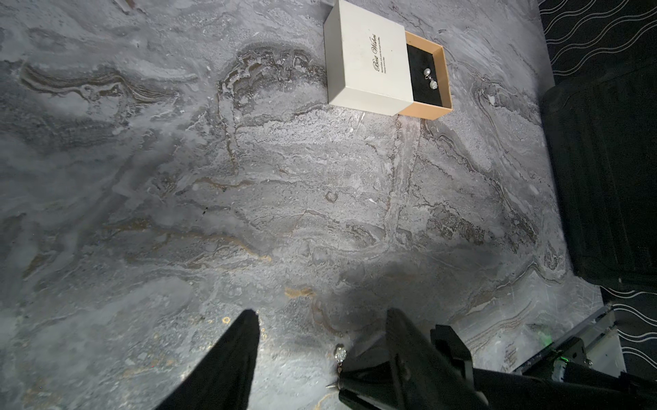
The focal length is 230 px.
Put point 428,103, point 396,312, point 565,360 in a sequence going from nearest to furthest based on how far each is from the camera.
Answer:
point 396,312, point 428,103, point 565,360

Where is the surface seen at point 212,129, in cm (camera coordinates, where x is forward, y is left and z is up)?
(19.7, 9.5, 5.2)

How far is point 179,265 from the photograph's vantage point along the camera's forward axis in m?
0.174

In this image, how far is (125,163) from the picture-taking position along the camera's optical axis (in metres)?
0.168

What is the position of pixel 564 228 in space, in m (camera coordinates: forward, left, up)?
(0.464, -0.490, -0.065)

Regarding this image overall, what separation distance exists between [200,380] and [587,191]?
0.643 metres

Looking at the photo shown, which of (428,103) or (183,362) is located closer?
(183,362)

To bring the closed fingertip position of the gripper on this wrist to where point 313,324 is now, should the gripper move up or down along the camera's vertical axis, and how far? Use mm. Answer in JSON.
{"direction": "down", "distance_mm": 63}

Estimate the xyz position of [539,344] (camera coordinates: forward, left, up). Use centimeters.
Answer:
(36.7, -34.6, -22.5)

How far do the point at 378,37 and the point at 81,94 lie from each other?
268 millimetres

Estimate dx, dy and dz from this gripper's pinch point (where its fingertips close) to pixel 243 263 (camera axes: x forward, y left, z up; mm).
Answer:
(98, 68, -5)

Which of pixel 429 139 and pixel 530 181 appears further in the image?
pixel 530 181

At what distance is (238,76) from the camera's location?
0.214 meters

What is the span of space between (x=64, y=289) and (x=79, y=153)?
0.277 ft

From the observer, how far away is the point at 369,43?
0.805ft

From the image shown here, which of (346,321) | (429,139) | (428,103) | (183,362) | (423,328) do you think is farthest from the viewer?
(429,139)

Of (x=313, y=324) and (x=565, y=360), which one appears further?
(x=565, y=360)

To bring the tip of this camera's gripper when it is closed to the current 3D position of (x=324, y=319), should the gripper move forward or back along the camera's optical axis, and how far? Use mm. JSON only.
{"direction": "forward", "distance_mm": 123}

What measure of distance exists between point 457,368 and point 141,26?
35.0cm

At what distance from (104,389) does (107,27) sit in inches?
9.47

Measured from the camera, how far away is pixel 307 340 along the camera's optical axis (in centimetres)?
20.8

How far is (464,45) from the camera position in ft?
1.302

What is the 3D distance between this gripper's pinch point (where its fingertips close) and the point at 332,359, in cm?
15.4

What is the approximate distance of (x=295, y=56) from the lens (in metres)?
0.244

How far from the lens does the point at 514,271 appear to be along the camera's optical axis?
1.203 ft

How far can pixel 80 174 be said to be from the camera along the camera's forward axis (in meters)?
0.156

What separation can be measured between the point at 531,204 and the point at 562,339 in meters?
0.225
